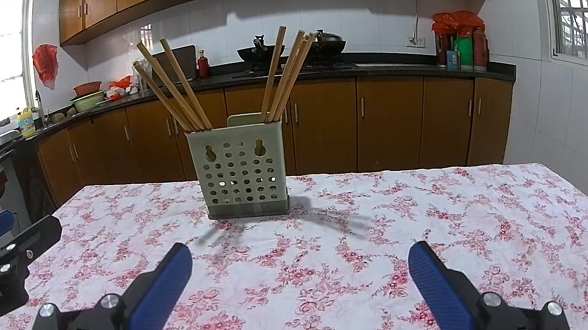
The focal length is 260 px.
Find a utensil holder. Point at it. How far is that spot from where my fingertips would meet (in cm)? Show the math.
Where the fingertips would meet: pixel (302, 245), depth: about 12.9 cm
Utensil holder: pixel (239, 163), depth: about 35.1 cm
Ahead = object depth - fingertip depth = 35.1 - 12.9 = 22.2 cm
Right of the fingertips: about -8.4 cm
Down from the fingertips: about -5.0 cm
Straight-line distance = sqrt(ahead^2 + right^2 + down^2) = sqrt(22.2^2 + (-8.4)^2 + (-5.0)^2) = 24.3 cm
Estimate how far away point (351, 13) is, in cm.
168.2
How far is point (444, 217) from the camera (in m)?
0.34
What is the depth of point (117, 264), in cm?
28.4
